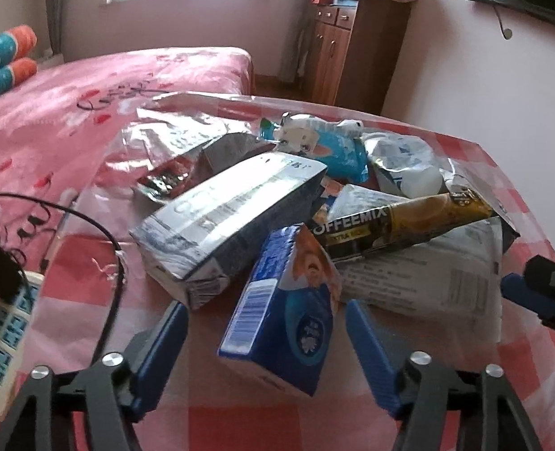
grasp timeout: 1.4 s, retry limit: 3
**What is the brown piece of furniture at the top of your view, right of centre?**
It is a wooden cabinet.

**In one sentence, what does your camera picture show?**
It shows a gripper in front of a heap of assorted packages on a checked table covering in a room with a bed.

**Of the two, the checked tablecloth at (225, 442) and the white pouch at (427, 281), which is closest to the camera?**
checked tablecloth

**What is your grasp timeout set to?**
My grasp timeout is set to 1.4 s.

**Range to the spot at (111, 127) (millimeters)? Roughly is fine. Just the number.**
478

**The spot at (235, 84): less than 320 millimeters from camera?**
No.

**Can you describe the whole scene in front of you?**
A pile of packets, wrappers and boxes sits on a table with a red and pale checked covering, with my dark gripper fingers reaching in from the bottom. Behind the table there is a bed with a pink floral cover, and a brown wooden cabinet stands against the back wall.

